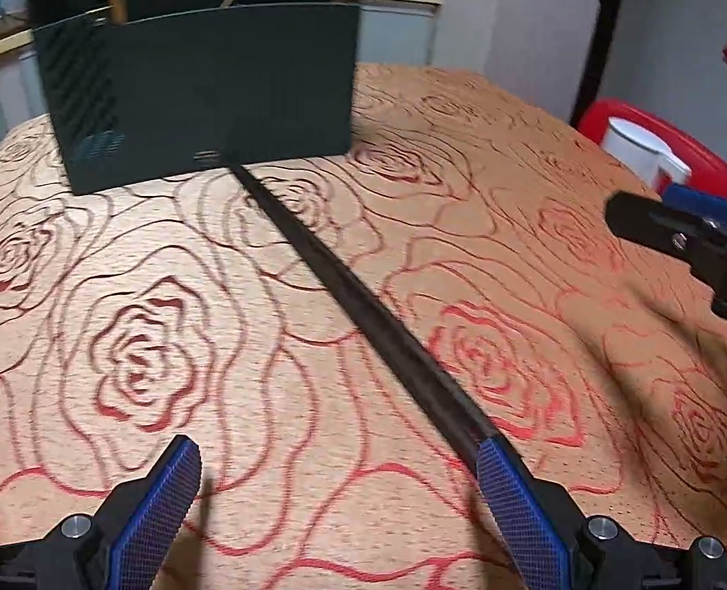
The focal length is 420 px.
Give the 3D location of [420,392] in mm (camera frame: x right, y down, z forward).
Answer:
(21, 36, 153)

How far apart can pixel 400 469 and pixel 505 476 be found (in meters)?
0.047

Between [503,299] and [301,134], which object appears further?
[301,134]

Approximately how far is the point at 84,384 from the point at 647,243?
22.5 centimetres

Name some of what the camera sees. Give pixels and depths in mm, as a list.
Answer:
- dark green utensil box (199, 97): 233 mm

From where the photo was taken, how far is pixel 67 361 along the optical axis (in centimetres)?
14.7

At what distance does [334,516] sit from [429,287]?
0.383 ft

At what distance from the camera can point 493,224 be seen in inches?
9.86

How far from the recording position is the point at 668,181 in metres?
0.576

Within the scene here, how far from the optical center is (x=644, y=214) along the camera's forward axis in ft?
0.421

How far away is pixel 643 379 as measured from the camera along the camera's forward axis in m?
0.172

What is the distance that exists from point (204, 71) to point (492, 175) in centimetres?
21.4

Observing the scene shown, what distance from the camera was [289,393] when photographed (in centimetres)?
15.0

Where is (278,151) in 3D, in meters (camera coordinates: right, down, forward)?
(-0.058, -0.101, 0.281)

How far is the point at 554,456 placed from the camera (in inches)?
5.53

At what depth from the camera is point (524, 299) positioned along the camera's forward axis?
203 millimetres

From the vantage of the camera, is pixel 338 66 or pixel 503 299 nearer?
pixel 503 299

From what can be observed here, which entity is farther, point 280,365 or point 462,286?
point 462,286
